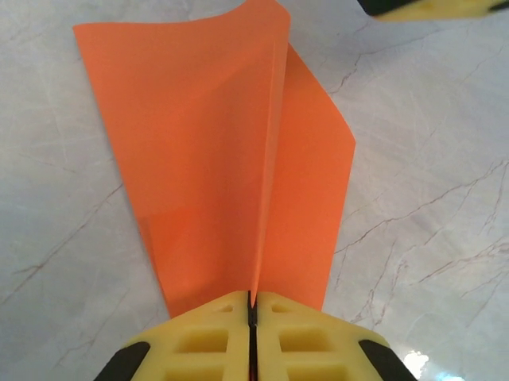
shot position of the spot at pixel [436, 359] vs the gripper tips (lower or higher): lower
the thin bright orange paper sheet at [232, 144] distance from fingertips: 2.4in
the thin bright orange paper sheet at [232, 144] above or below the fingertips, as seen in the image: above
